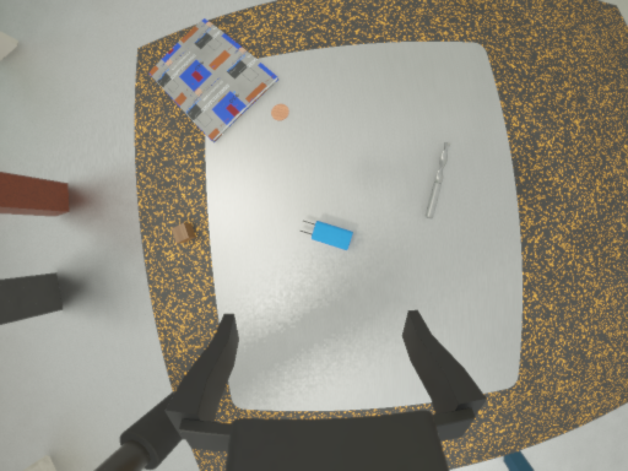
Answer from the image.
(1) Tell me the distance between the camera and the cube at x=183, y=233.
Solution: ~412 mm.
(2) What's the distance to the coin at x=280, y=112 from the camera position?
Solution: ~415 mm.
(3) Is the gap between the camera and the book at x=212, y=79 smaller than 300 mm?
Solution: Nope.
